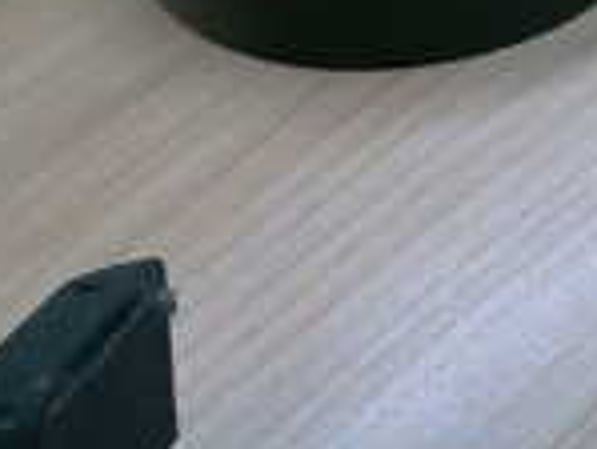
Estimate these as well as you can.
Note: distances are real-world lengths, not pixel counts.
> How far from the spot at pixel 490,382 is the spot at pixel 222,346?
5.1 centimeters.
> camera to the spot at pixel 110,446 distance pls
8.3 centimeters.
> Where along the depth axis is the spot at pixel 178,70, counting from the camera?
21.9 centimeters.
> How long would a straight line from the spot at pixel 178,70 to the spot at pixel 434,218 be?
8.1 centimeters.
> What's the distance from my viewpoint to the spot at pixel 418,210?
17.8 centimeters.
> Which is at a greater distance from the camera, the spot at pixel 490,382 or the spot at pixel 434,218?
The spot at pixel 434,218.
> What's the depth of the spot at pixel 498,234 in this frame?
17.0 centimeters.
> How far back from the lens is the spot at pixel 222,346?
16.5 centimeters.
